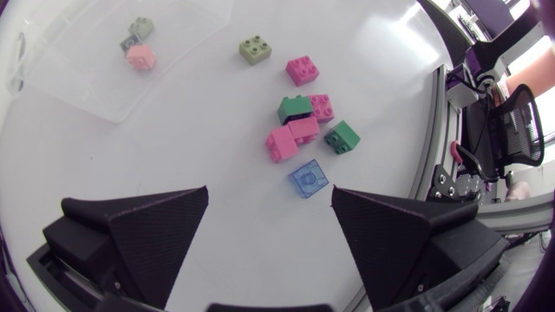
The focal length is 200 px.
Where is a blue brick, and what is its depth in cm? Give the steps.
Location: (309, 180)
Edge pixels: (295, 188), (322, 170)
Apparent size = √((322 - 295)² + (188 - 170)²) = 32 px
Physical size ≈ 3.5 cm
Depth = focal length · physical size / apparent size = 200 · 3.5 / 32 = 21.9 cm
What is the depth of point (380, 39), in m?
0.31
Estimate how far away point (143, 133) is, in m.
0.21
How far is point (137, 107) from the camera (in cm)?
21.2
